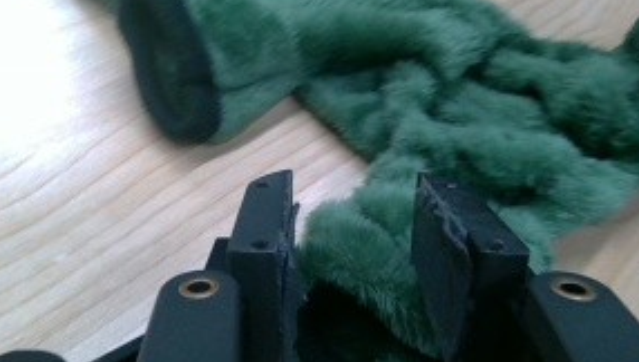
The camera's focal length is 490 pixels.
When you look at this picture and think about how far things are from the camera, which would you say is nearer, the black-rimmed cuff at (x=380, y=273) or the spot at (x=635, y=97)? Answer: the black-rimmed cuff at (x=380, y=273)
Out of the spot at (x=253, y=186) and the spot at (x=264, y=130), which is closer in? Answer: the spot at (x=253, y=186)
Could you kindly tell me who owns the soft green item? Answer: I can't tell who owns it from the photo.
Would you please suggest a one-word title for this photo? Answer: Fabric
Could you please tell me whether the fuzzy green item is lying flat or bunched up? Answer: The fuzzy green item is bunched up.
9 inches: is the spot at (x=63, y=255) farther than that from the camera? Write 1 for yes and 0 for no. Answer: 0
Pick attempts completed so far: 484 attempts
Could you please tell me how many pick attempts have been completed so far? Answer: So far, 484 attempts have been completed.
i need the depth for the spot at (x=577, y=117)
(in inches) Answer: 6.5 inches
